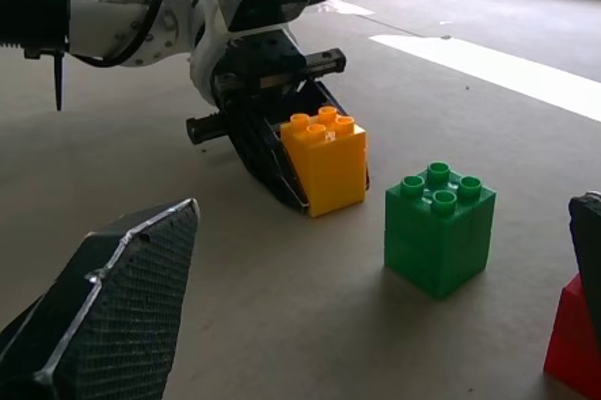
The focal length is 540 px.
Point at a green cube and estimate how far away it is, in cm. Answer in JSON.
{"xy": [438, 209], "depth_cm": 19.4}
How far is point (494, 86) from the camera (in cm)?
38.7
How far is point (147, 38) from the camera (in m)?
0.33
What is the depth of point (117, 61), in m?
0.33
